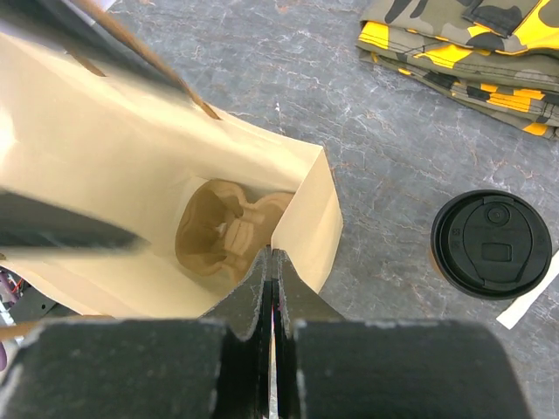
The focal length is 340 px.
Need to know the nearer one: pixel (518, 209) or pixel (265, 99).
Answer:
pixel (518, 209)
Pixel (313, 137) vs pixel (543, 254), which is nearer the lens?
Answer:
pixel (543, 254)
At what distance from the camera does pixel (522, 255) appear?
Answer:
~0.258 m
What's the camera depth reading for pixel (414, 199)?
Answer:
~0.387 m
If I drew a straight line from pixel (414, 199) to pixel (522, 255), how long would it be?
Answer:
~0.141 m
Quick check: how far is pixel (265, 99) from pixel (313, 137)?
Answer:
~0.089 m
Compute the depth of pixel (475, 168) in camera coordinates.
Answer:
~0.381 m
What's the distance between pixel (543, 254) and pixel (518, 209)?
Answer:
~0.038 m
